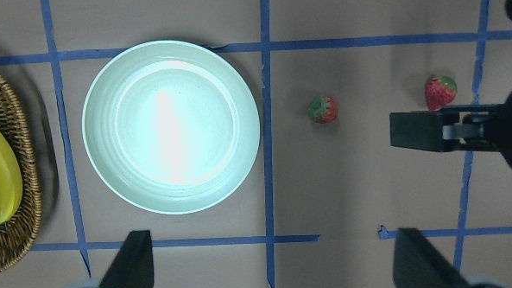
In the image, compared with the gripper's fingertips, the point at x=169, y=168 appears higher.
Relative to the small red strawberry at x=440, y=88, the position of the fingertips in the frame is lower.
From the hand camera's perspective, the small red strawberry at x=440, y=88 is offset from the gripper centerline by 3.8 centimetres up.
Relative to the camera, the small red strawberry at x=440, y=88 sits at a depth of 43.4 centimetres.
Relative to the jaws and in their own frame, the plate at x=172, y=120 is 10.0 centimetres left, 0.0 centimetres up and 30.9 centimetres forward.
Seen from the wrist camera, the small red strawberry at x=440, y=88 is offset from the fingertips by 19.4 centimetres right.
